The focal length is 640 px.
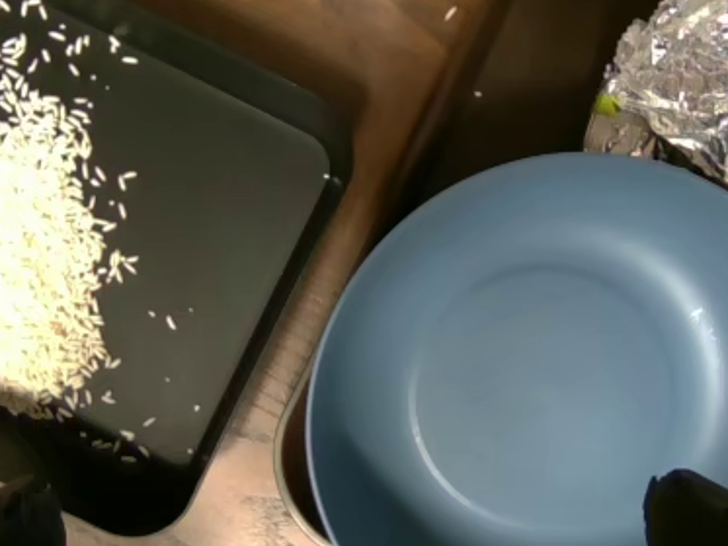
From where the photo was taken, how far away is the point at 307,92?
26.6 centimetres

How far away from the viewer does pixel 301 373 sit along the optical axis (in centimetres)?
28.0

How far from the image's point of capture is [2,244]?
27.1 centimetres

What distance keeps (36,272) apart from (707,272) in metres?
0.282

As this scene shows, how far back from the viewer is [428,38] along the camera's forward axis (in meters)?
0.273

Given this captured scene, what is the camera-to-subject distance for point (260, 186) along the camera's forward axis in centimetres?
27.2

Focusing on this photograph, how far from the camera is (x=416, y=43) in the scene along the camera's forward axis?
274 millimetres

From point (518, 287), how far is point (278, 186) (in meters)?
0.112

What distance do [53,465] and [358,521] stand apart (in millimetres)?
134

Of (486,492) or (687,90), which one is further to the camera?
(486,492)

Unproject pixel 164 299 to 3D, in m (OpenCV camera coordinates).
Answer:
(-0.087, 0.012, 0.274)

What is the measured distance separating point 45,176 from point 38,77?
0.042m

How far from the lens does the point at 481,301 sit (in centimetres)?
27.4

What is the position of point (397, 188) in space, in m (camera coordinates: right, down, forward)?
(0.014, -0.037, 0.276)

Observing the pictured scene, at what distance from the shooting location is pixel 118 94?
10.58 inches

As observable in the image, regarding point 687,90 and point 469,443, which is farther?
point 469,443

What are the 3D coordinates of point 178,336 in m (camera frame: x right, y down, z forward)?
(-0.081, 0.028, 0.275)

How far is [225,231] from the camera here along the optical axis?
27.3 cm

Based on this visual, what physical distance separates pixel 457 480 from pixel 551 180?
13.7cm

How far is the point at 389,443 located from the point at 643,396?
11.4 cm
